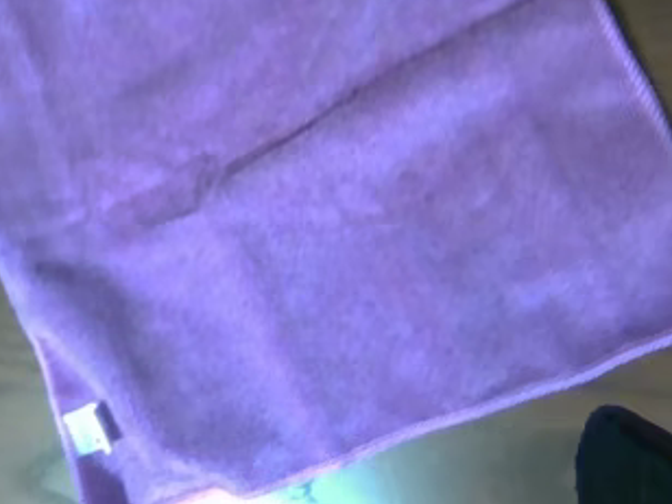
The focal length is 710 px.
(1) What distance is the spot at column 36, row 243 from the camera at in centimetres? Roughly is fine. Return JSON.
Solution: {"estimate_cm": 33}
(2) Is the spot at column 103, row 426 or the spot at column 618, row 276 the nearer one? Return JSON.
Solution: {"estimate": "spot at column 618, row 276"}
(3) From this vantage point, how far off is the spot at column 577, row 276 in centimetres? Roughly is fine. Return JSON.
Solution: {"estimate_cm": 28}
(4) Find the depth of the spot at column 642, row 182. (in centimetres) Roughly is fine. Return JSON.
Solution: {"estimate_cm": 27}
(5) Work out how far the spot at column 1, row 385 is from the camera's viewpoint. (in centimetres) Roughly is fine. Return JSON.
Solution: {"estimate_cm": 34}
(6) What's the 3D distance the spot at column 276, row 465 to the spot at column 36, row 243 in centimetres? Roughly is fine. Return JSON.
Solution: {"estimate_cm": 15}
